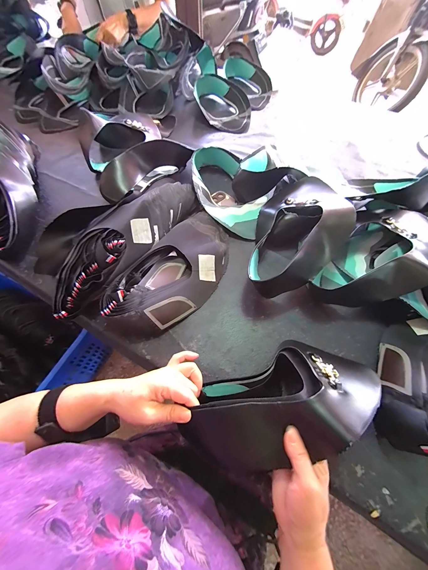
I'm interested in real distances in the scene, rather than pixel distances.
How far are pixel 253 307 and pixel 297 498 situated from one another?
9.94 inches

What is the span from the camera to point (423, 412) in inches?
10.92

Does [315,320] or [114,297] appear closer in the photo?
[114,297]

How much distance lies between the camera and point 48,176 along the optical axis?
0.594 m

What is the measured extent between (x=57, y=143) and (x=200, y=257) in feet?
2.040

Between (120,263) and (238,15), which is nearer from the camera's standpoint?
(120,263)

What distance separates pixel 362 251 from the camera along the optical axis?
47.1cm

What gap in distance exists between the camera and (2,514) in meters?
0.175

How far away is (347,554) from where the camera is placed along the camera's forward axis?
746 millimetres

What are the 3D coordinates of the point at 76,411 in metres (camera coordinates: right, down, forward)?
(-0.162, 0.150, 0.277)

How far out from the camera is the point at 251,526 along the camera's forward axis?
1.239 feet

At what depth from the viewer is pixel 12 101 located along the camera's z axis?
2.627ft

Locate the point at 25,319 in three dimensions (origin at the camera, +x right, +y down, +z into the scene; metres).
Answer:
(-0.714, 0.130, 0.888)

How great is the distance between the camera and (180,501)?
24.6 cm

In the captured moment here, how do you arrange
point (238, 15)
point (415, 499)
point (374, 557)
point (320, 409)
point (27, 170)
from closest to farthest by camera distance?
1. point (320, 409)
2. point (415, 499)
3. point (27, 170)
4. point (374, 557)
5. point (238, 15)

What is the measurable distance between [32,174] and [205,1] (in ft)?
7.461

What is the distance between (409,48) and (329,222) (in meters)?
2.572

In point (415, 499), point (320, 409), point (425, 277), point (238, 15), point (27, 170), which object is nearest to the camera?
point (320, 409)

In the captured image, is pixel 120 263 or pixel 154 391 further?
pixel 120 263

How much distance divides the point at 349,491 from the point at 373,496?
28mm

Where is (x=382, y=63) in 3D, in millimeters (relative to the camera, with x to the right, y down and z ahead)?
(1382, -1819, 1928)

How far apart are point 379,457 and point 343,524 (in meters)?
0.767

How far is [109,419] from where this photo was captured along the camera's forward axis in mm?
332
